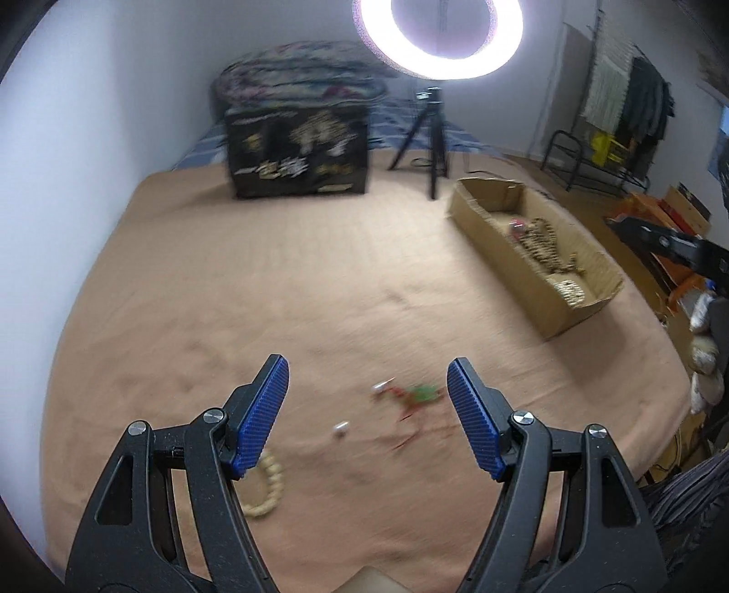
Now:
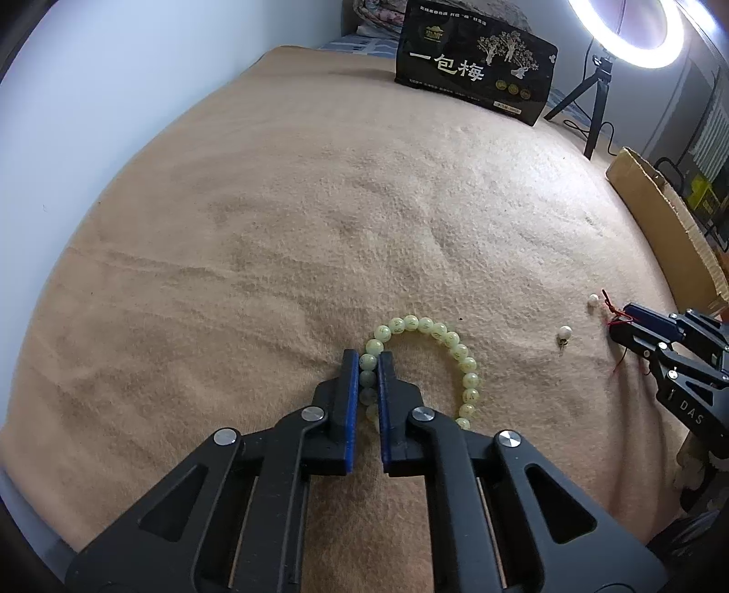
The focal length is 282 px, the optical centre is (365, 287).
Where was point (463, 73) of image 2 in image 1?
[283, 174]
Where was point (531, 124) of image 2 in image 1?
[363, 192]
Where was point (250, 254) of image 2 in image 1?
[143, 415]
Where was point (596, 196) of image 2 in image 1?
[418, 257]
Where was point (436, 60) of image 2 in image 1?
[258, 171]
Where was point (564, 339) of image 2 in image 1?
[339, 433]
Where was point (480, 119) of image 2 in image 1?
[300, 222]
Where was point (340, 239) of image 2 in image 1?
[185, 394]
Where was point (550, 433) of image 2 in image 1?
[333, 498]
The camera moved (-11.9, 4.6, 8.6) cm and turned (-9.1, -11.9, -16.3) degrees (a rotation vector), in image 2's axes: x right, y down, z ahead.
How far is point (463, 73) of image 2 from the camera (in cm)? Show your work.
In image 1: (283, 174)
Lens distortion: too large to triangulate
Depth by eye: about 29.7 cm
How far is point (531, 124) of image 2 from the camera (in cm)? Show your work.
In image 1: (363, 192)
Lens distortion: too large to triangulate
Depth by eye: about 32.4 cm
